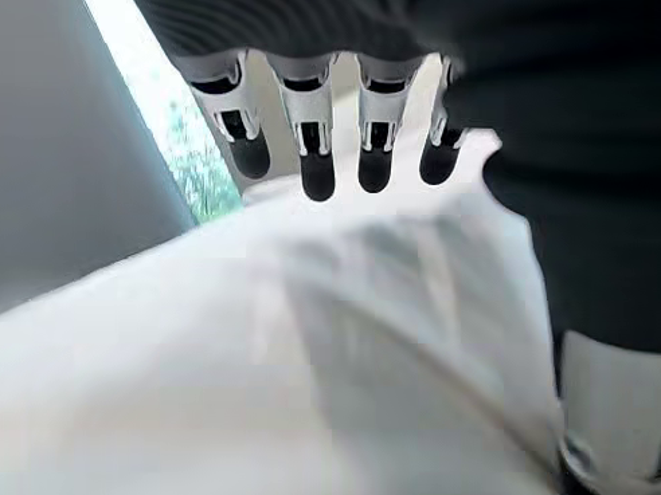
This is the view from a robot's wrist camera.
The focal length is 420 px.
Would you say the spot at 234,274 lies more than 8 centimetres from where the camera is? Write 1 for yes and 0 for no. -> 1
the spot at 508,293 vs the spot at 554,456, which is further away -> spot at 508,293
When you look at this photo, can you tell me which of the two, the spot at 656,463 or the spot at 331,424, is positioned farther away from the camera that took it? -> spot at 331,424
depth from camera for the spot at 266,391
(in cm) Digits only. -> 12.2
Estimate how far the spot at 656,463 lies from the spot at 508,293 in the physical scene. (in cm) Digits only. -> 6.1
